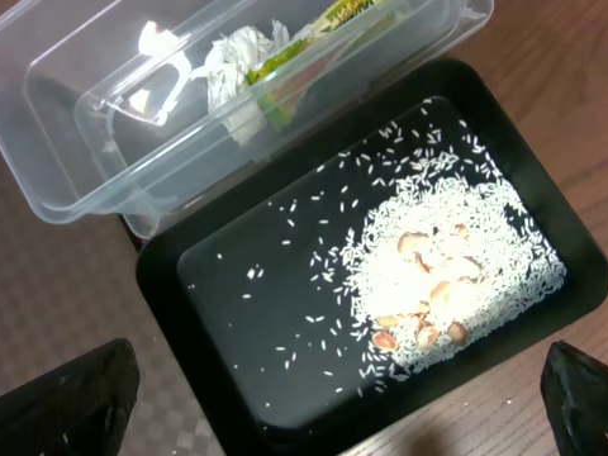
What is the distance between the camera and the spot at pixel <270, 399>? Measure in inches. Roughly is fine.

12 inches

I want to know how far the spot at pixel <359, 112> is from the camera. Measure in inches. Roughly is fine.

12 inches

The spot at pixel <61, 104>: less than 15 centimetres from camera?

No

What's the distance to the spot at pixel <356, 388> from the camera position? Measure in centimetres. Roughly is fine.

29 centimetres

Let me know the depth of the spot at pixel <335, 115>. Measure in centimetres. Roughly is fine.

31 centimetres

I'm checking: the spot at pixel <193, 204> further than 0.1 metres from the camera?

Yes

